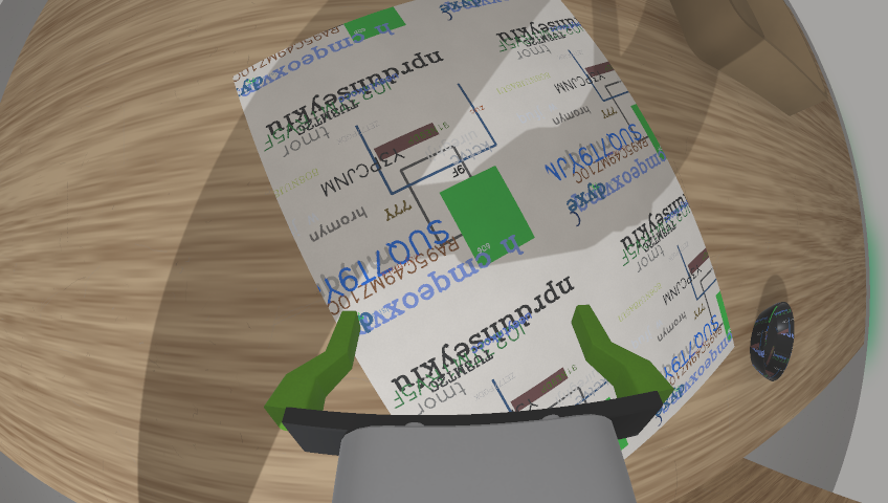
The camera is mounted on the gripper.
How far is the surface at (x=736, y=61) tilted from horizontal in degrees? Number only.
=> 90
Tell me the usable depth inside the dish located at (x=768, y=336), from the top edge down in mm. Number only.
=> 15
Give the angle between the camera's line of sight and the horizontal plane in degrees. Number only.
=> 80
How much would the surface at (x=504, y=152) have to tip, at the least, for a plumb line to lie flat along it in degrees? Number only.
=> 90
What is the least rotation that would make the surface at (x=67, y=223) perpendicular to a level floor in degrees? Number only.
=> 90
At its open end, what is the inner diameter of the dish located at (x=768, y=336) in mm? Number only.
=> 60
